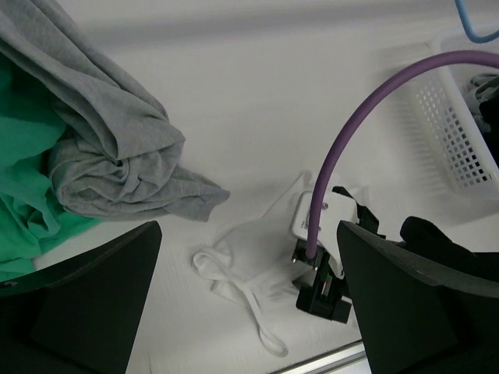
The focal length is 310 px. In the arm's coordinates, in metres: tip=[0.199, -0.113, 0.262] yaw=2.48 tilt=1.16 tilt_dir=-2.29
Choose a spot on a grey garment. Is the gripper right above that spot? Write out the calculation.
Grey garment: at (115, 169)
Where the gripper would land: (223, 257)
Error right in the image ≈ -0.121 m
Error up in the image ≈ 0.086 m
Image right, in the arm's axes = (cos(yaw), sin(yaw)) = (cos(2.48), sin(2.48)) = (-0.789, 0.614)
Image up, in the arm's axes = (-sin(yaw), cos(yaw)) = (-0.614, -0.789)
Move = error right · image right + error up · image up = -0.121 · (-0.789, 0.614) + 0.086 · (-0.614, -0.789) = (0.043, -0.142) m
New position = tip + move = (0.199, -0.113) + (0.043, -0.142) = (0.242, -0.255) m
Distance to move = √(0.043² + (-0.142)²) = 0.148 m
Lined up (within 0.02 m)? 0.148 ≥ 0.02, so no
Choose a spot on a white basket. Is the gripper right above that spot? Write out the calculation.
White basket: at (460, 146)
Where the gripper would land: (223, 257)
Error right in the image ≈ 0.328 m
Error up in the image ≈ 0.154 m
Image right, in the arm's axes = (cos(yaw), sin(yaw)) = (cos(2.48), sin(2.48)) = (-0.789, 0.614)
Image up, in the arm's axes = (-sin(yaw), cos(yaw)) = (-0.614, -0.789)
Move = error right · image right + error up · image up = 0.328 · (-0.789, 0.614) + 0.154 · (-0.614, -0.789) = (-0.353, 0.080) m
New position = tip + move = (0.199, -0.113) + (-0.353, 0.080) = (-0.154, -0.033) m
Distance to move = √((-0.353)² + 0.080²) = 0.362 m
Lined up (within 0.02 m)? 0.362 ≥ 0.02, so no
